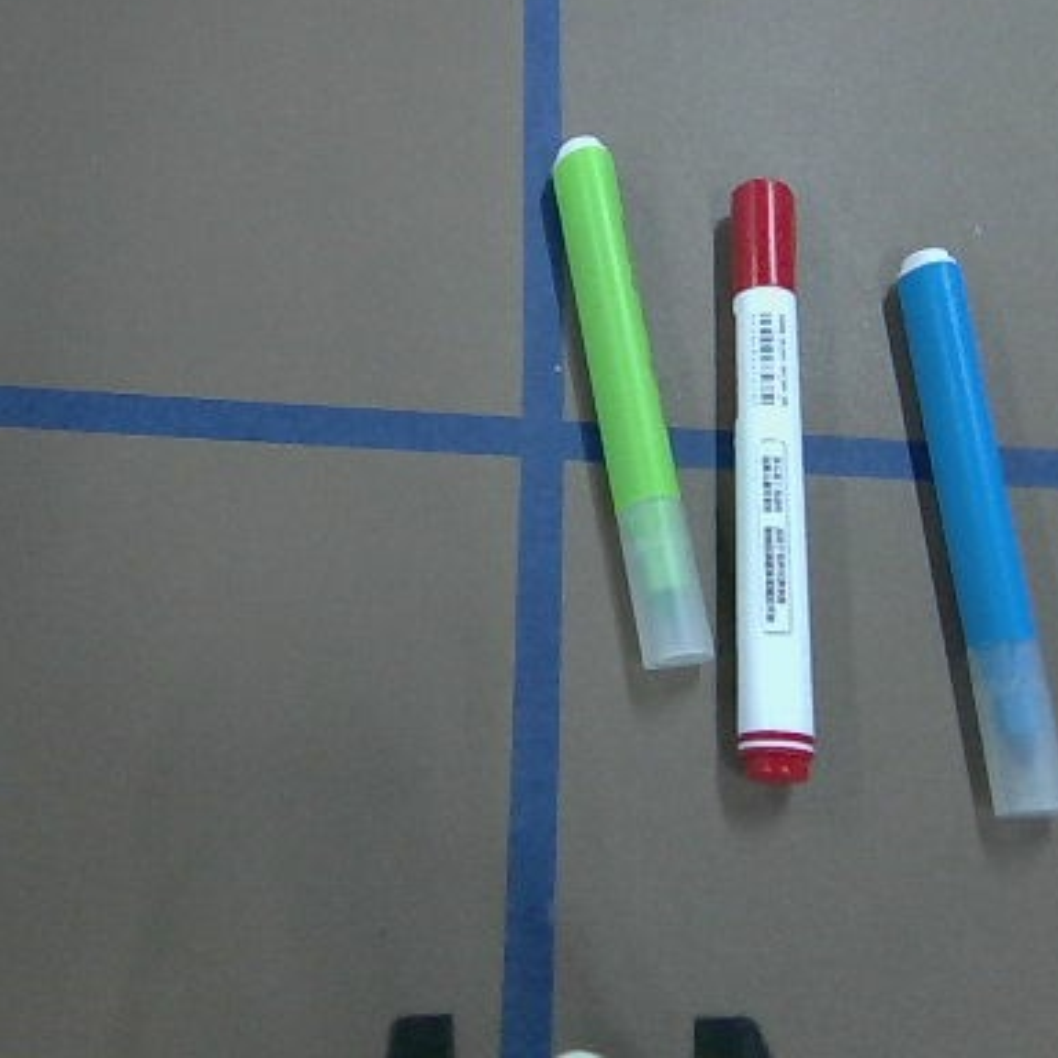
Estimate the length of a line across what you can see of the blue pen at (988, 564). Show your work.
Actual span ≈ 13.1 cm
Edges: (930, 248), (1034, 814)
Apparent span = √((1034 − 930)² + (814 − 248)²) = 575 px
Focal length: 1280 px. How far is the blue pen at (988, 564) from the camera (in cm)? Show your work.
Distance = focal length × actual span ÷ apparent span = 1280 × 13.1 ÷ 575 = 29.2 cm
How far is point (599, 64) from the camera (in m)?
0.344
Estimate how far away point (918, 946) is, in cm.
25.7
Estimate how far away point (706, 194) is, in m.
0.329
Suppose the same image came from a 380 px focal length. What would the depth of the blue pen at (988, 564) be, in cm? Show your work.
Distance = focal length × actual span ÷ apparent span = 380 × 13.1 ÷ 575 = 8.7 cm
